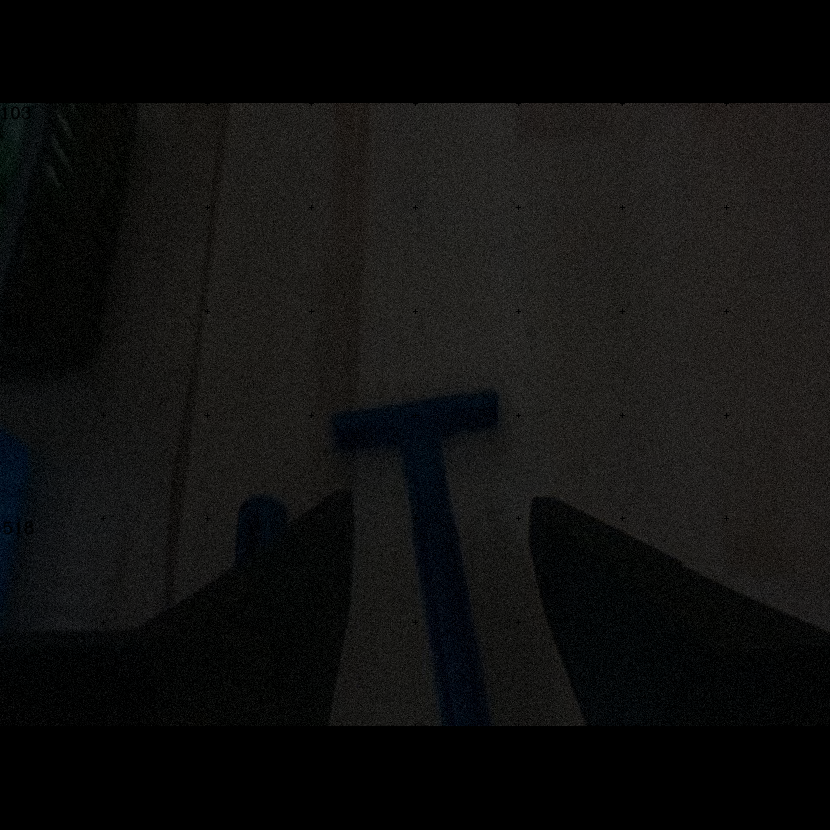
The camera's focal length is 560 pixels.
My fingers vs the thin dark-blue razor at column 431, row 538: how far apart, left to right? left: 0.1 cm
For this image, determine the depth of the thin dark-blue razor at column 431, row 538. about 12.8 cm
